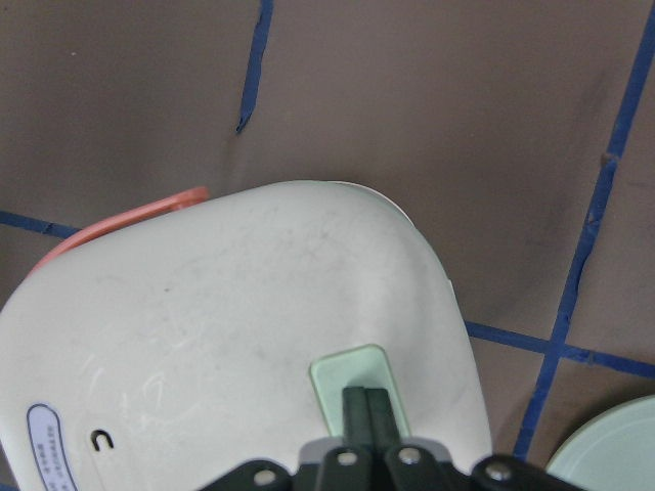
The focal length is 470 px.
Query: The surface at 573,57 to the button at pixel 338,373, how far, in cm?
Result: 26.5 cm
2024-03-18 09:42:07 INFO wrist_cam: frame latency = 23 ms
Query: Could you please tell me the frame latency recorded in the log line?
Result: 23 ms
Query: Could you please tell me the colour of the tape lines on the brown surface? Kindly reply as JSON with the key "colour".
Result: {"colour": "blue"}
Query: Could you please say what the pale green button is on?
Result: On the white rounded appliance
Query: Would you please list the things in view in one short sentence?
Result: There is a white rounded appliance with a pale green button, a reddish-pink curved piece, a pale green round dish, strips of tape and a black gripper.
